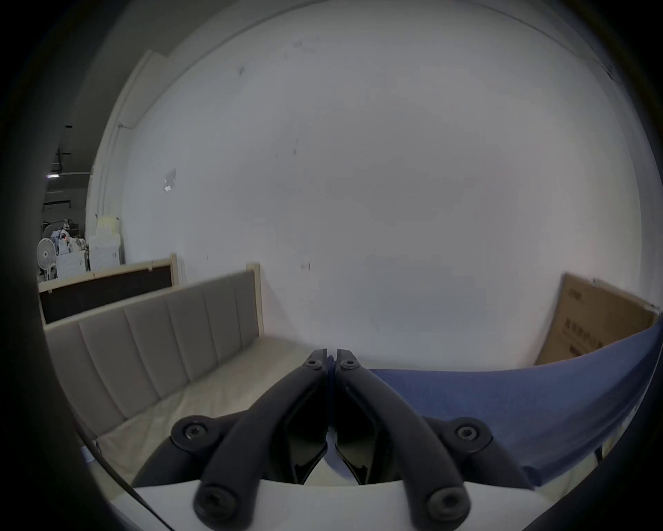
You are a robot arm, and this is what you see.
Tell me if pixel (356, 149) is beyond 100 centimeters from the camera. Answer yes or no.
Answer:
No.
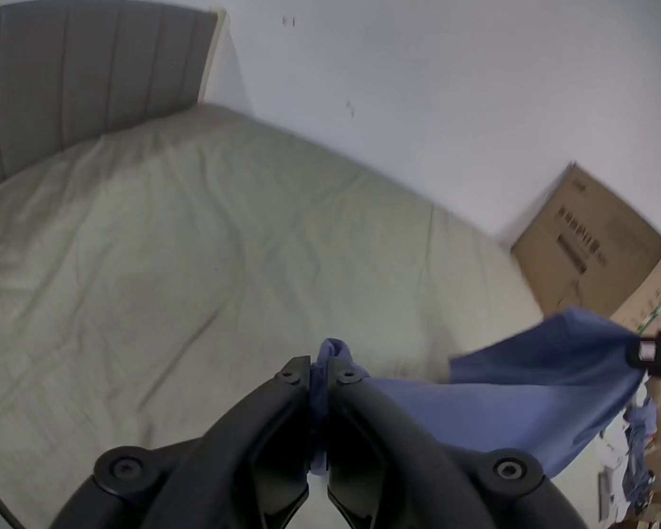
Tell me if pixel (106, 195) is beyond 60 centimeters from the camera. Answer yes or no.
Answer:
No.
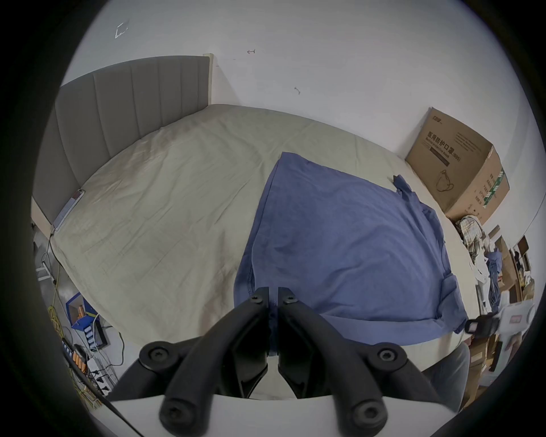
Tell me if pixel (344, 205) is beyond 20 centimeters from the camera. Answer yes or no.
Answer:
Yes.
